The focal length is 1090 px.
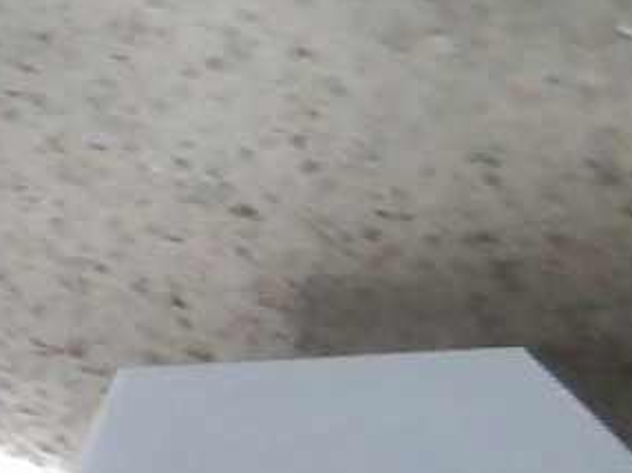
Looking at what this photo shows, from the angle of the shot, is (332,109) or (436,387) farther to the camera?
(332,109)

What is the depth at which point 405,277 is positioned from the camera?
0.202 meters

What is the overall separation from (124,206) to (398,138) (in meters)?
0.053

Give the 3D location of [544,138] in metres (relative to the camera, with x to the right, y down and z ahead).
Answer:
(0.043, -0.018, 0.203)

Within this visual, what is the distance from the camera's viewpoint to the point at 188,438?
0.401 ft

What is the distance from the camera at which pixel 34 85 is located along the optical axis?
0.680 ft

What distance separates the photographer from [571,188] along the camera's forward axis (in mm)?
202

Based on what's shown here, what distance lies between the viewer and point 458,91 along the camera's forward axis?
0.204 metres

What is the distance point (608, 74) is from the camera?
0.203 meters

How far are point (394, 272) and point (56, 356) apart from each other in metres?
0.065

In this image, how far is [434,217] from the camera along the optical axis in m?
0.203

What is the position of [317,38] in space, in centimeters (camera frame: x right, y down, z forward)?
(0.0, -3.7, 20.5)

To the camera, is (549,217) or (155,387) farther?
(549,217)

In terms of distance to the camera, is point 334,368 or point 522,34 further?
point 522,34

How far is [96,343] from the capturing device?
20.4 centimetres

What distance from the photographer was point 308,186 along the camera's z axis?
0.204 m

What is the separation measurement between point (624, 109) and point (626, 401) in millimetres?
54

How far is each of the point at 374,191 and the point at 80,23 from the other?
0.207 ft

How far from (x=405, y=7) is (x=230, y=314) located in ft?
0.216

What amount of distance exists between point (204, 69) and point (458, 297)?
2.51 inches

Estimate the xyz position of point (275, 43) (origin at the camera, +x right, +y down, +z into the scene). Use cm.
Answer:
(-0.8, -3.6, 20.6)
